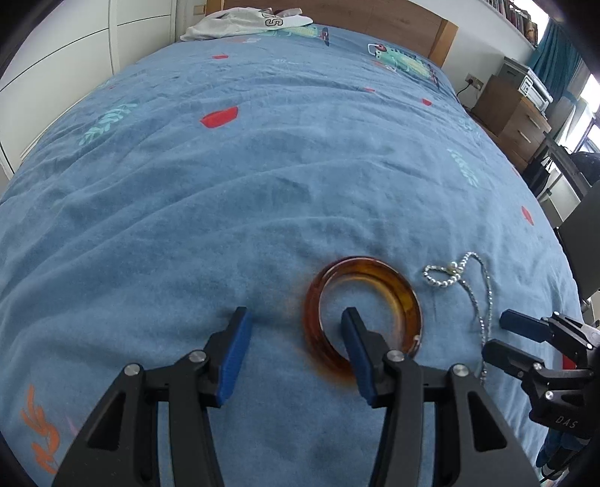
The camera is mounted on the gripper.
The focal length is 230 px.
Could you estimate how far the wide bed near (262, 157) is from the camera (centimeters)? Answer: 17.1
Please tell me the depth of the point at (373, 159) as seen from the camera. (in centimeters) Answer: 20.1
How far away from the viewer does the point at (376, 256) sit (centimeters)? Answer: 14.6
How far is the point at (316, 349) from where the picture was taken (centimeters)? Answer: 11.0
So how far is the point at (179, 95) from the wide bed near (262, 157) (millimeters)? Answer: 202
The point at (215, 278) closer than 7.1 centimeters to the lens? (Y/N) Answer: N
